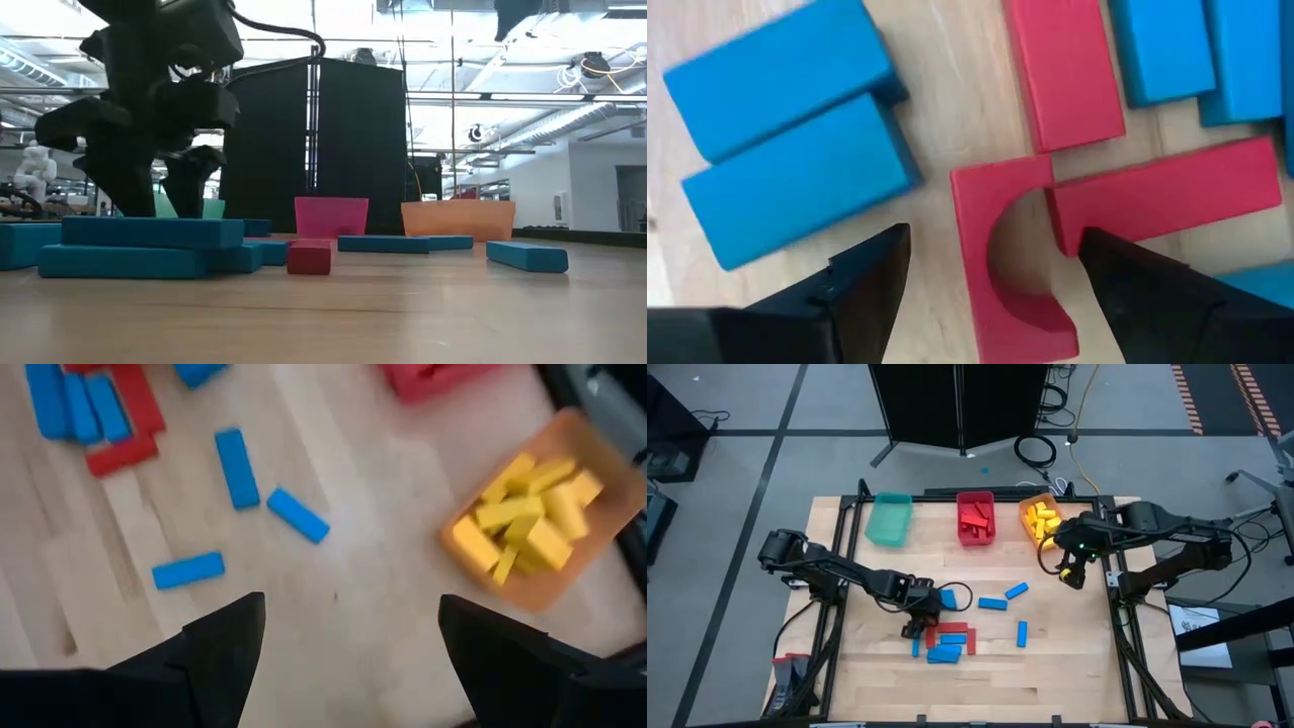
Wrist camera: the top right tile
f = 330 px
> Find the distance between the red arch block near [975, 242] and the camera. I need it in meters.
Roughly 0.091 meters.
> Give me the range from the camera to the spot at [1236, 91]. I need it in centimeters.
Roughly 10.6 centimeters from the viewpoint.
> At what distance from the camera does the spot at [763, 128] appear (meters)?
About 0.081 meters from the camera.
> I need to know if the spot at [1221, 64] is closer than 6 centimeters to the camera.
No.
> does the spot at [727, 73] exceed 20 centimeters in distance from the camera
No.
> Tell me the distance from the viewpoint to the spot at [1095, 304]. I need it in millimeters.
115 millimeters from the camera.
